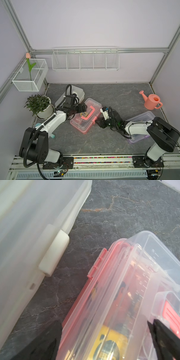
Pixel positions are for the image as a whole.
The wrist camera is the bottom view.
The white toolbox @ (5,242): lateral and vertical shift needed to align the TCP?
=> 6.5 cm to the left, 7.3 cm up
distance from camera to the white toolbox @ (5,242)?
=> 6.7 cm
